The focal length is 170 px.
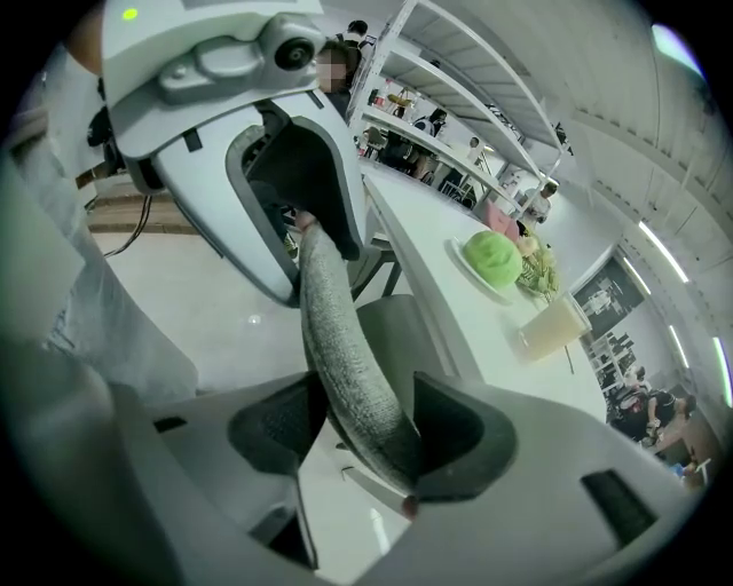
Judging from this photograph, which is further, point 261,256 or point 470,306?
point 470,306

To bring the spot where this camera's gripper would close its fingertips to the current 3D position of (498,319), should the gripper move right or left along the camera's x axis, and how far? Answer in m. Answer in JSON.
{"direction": "right", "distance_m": 0.167}

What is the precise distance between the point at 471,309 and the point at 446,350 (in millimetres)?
53

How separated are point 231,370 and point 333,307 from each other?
88.0 cm

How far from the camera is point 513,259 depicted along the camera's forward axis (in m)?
0.20

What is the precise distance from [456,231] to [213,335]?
3.548ft

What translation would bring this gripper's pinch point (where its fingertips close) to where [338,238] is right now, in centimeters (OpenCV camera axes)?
(-1.5, -8.8, 1.3)

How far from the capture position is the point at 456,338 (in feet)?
0.49

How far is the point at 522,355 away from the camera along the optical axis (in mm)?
156

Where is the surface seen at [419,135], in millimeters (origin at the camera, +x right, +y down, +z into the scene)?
(336, -1006, 895)

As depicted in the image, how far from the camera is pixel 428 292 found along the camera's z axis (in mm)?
189

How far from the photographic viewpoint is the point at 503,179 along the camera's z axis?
64.83 inches

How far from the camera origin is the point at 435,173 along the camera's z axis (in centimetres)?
366.7

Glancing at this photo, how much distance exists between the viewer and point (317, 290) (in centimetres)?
8.4

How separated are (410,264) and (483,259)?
0.10m

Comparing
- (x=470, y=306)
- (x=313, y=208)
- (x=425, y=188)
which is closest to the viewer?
(x=313, y=208)

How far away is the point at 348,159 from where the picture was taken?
3.64 inches

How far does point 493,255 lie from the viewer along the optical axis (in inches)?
8.03

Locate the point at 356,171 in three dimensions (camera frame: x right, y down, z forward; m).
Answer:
(-0.008, -0.077, 0.101)

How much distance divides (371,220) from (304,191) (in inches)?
16.16

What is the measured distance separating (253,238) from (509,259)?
0.27 metres

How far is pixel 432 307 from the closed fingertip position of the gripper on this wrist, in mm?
113

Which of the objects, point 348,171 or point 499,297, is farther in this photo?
point 499,297

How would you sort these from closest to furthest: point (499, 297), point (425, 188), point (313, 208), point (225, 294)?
point (313, 208) < point (499, 297) < point (225, 294) < point (425, 188)

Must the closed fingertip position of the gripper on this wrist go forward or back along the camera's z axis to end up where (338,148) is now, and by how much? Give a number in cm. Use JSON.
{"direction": "back", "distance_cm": 2.3}

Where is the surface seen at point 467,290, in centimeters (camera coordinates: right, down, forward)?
(12.3, 0.3, 19.7)

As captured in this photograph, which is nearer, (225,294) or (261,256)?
(261,256)
